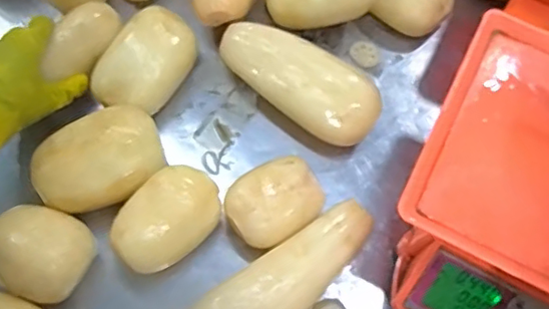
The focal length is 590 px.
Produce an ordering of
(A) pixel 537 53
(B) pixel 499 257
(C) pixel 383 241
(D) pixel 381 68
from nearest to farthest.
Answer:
(B) pixel 499 257 < (A) pixel 537 53 < (C) pixel 383 241 < (D) pixel 381 68

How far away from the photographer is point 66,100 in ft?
1.95

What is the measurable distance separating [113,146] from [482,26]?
362 millimetres

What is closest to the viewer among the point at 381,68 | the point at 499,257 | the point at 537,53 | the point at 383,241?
the point at 499,257

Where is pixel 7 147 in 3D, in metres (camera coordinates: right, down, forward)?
(-0.269, -0.007, 0.592)

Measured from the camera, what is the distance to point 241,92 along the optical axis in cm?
64.4

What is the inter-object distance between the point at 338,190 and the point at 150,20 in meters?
0.27

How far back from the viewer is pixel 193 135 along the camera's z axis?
2.073ft

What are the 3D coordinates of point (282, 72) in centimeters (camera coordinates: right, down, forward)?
(0.8, -8.3, 59.5)

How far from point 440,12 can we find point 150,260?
1.375 feet

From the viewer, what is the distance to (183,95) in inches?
25.47

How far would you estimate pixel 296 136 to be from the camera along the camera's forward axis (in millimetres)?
642

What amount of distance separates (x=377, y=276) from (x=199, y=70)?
0.29 meters

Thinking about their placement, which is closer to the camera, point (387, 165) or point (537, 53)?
point (537, 53)

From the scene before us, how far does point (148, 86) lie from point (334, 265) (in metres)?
0.26

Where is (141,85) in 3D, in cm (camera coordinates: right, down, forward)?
(-13.4, -7.0, 59.5)

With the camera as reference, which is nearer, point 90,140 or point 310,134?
point 90,140

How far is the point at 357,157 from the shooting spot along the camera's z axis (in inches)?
24.96

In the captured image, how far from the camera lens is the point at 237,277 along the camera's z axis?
0.54 m

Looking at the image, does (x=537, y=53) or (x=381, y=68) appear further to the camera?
(x=381, y=68)

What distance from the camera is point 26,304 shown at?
0.51 meters

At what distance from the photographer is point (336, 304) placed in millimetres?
574

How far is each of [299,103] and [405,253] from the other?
0.18 m
